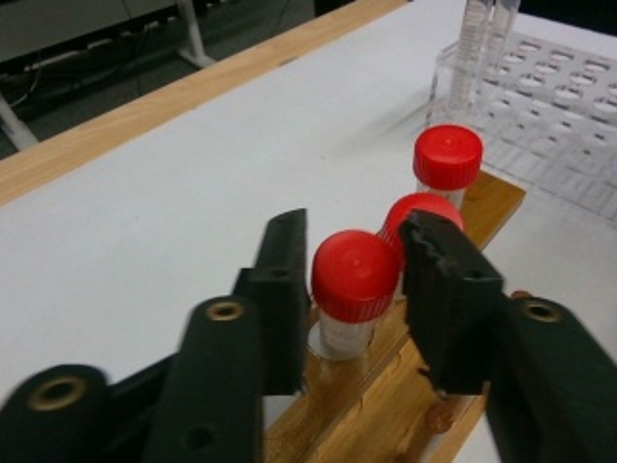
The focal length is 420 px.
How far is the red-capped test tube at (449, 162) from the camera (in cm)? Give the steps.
Real span ≈ 2.1 cm
Edge pixels: (415, 148), (478, 174)
Apparent span = sqrt((478 - 415)^2 + (174 - 148)^2) = 68 px
Distance from the camera = focal length * real span / apparent span = 420 * 2.1 / 68 = 13.0 cm
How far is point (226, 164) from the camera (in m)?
0.337
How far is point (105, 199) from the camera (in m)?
0.314
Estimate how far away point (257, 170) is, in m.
0.331
